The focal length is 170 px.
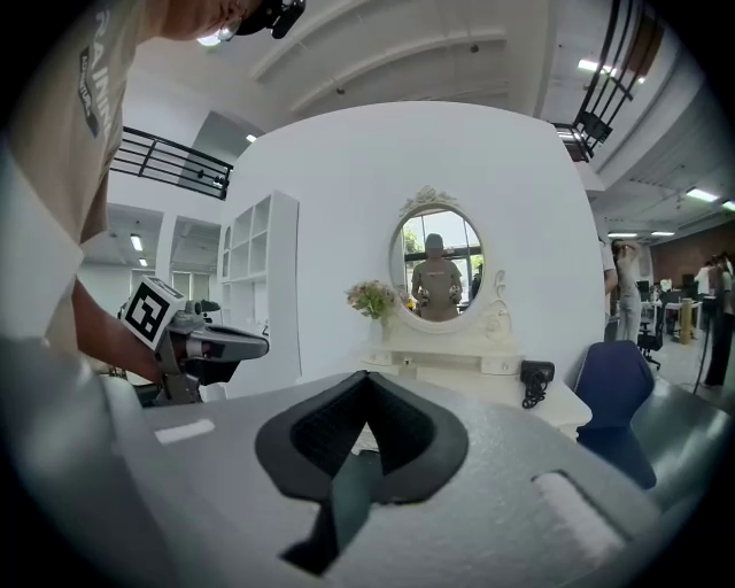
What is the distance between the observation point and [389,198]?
0.891 m

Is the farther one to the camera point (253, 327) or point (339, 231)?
point (253, 327)

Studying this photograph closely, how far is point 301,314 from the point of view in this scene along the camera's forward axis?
1.268 m

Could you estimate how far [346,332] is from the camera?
1050 mm

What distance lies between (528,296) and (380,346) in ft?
2.302

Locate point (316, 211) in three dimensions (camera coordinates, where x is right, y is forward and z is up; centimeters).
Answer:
(-38.5, 120.3, 58.6)

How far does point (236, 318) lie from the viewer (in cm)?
140.7

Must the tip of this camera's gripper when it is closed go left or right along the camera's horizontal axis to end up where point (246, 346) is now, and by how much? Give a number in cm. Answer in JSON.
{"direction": "left", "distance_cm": 14.3}

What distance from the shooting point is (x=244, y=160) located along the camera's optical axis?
7.047 ft

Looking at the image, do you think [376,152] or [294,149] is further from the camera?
[294,149]

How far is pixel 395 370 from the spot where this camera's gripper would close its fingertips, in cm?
69.5

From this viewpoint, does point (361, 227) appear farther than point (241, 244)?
No

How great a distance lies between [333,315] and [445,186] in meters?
0.972

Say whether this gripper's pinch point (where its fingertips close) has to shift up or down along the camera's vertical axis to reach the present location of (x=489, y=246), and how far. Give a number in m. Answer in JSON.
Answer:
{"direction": "up", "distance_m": 0.245}

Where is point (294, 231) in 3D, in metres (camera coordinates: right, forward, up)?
(-0.588, 1.293, 0.473)

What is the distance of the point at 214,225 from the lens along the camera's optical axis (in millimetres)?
2350

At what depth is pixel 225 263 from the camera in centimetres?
149.9

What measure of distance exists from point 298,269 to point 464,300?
115.8 centimetres

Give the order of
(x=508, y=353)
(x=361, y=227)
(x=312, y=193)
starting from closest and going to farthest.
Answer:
(x=508, y=353) → (x=361, y=227) → (x=312, y=193)

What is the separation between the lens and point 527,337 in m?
0.576

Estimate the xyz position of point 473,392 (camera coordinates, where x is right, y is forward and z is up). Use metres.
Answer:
(0.346, 0.470, -0.334)

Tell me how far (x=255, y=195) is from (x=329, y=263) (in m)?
1.583

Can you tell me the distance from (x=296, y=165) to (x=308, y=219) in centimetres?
66.6

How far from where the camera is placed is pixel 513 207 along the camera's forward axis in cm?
59.8

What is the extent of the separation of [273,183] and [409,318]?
1.888 metres

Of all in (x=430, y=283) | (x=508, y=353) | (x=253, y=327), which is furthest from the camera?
(x=253, y=327)

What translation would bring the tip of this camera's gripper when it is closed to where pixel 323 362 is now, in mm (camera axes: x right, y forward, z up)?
(-307, 1040, -452)
